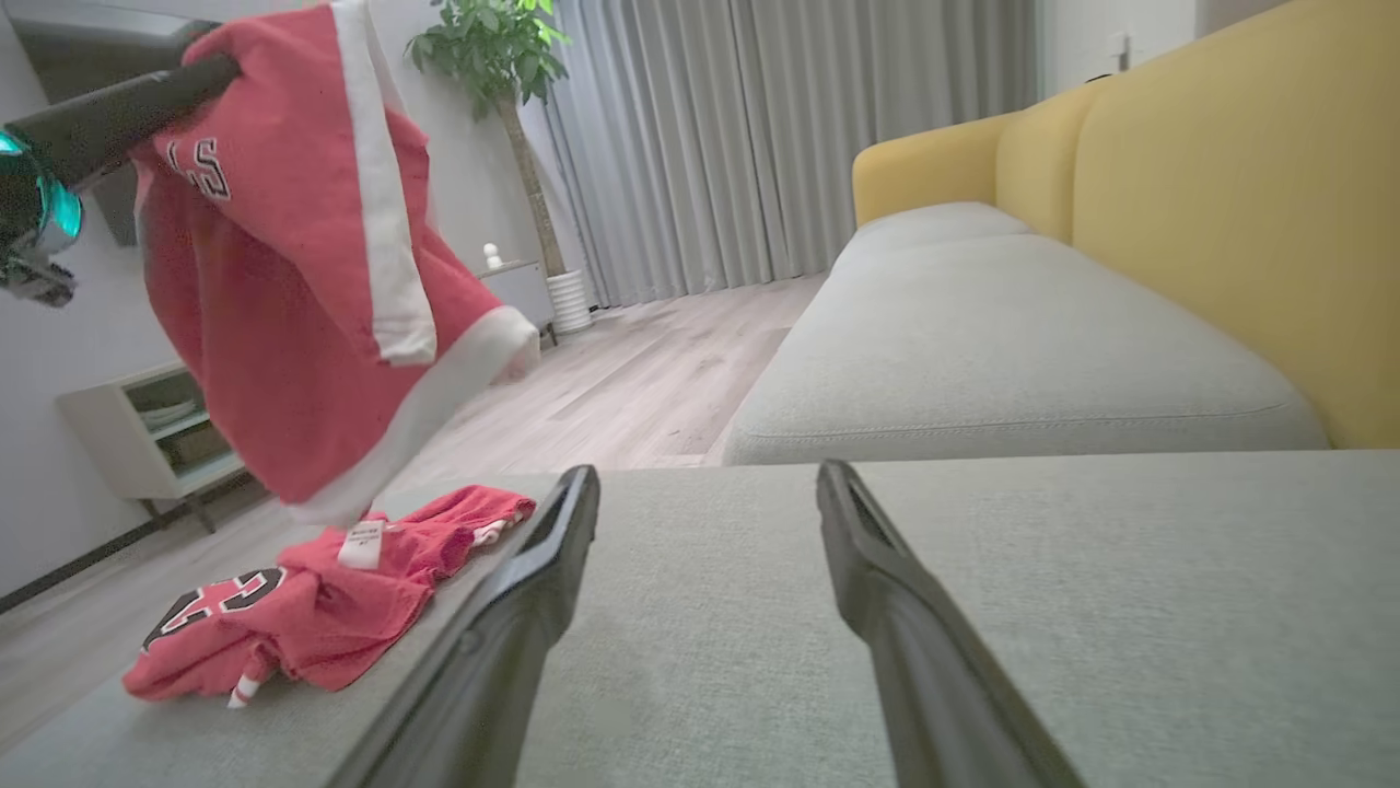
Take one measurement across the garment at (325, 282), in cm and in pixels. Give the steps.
Physical span ≈ 19.4 cm
Endpoints: (199, 41), (414, 453)
Span in pixels = √((414 - 199)² + (453 - 41)²) = 465 px
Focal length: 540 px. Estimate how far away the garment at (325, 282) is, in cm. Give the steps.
Depth = focal length · physical span / span in pixels = 540 · 19.4 / 465 = 22.5 cm
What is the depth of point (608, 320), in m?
3.567
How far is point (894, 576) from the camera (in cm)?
7.7
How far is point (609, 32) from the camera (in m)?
3.291
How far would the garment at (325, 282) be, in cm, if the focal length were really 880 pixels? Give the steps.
Depth = focal length · physical span / span in pixels = 880 · 19.4 / 465 = 36.7 cm
